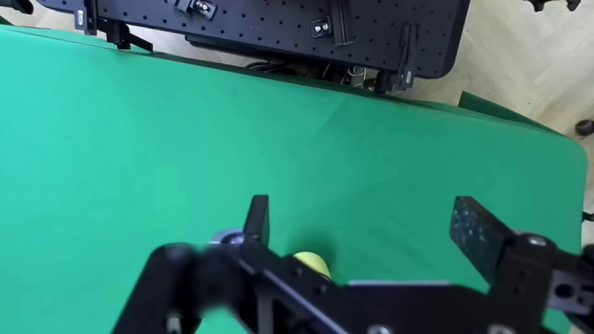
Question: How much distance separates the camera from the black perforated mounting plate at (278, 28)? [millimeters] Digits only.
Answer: 547

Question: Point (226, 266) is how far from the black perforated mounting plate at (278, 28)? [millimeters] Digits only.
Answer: 508

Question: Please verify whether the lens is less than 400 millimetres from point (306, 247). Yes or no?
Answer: No.

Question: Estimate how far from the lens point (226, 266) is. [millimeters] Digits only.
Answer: 110

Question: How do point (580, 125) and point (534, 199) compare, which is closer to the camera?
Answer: point (534, 199)

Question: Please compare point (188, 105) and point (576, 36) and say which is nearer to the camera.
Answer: point (188, 105)

